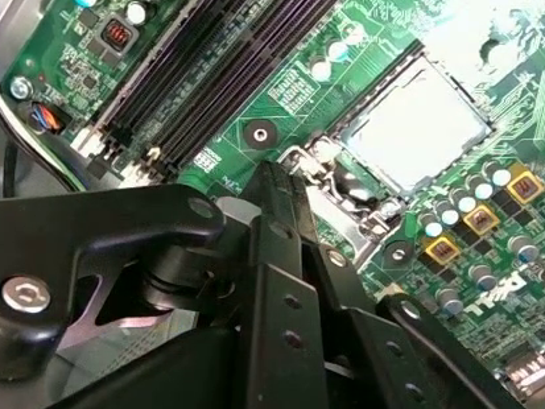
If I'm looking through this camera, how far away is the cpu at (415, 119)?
18.1 centimetres.

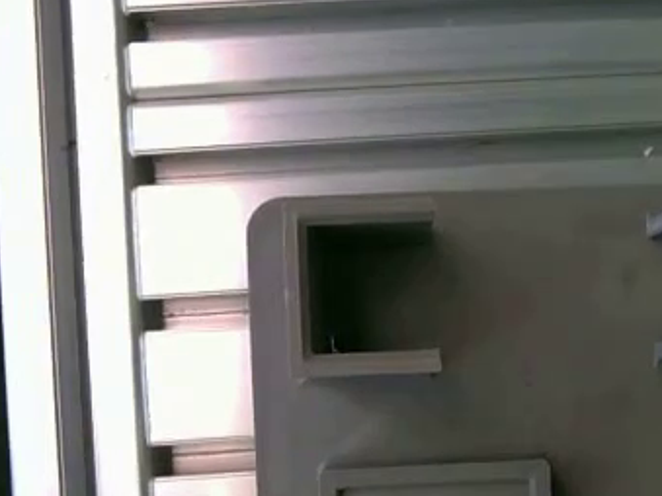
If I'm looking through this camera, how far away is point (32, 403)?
21.5 centimetres.

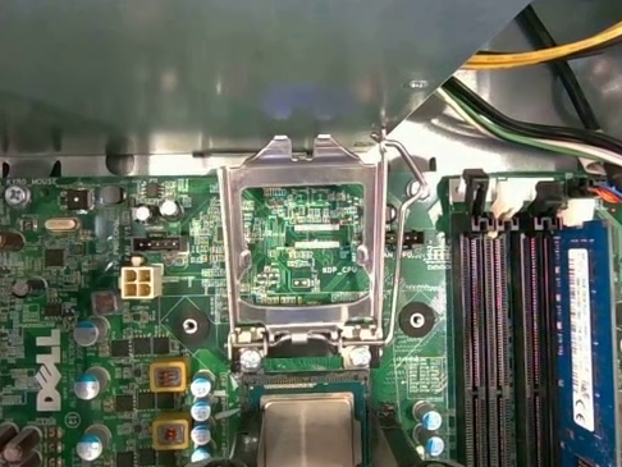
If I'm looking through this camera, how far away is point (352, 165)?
14.3 centimetres.

